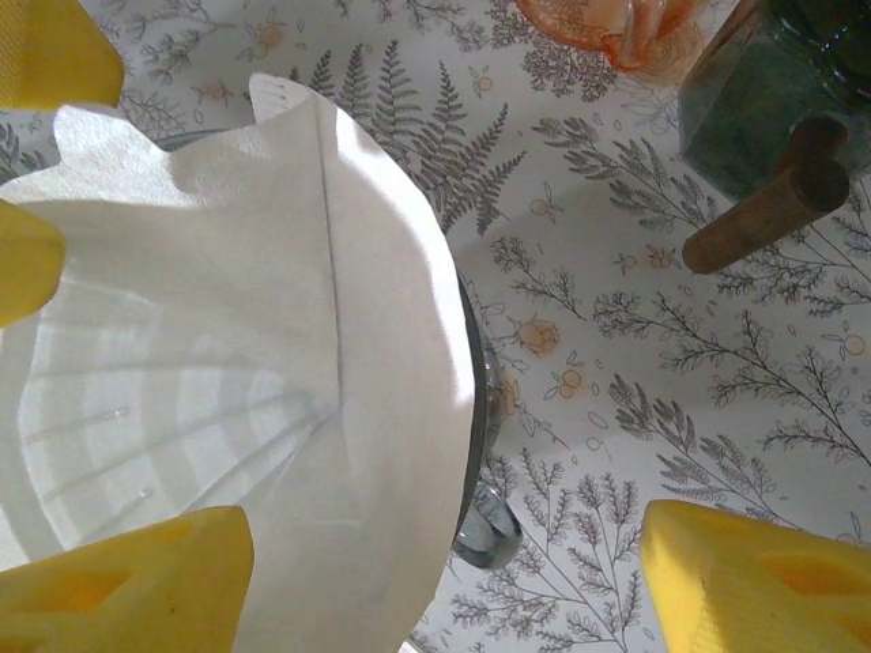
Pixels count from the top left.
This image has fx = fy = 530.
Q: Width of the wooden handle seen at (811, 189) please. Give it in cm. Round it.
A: It measures about 2 cm.
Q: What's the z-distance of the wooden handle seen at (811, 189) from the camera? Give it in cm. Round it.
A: It's roughly 17 cm from the lens.
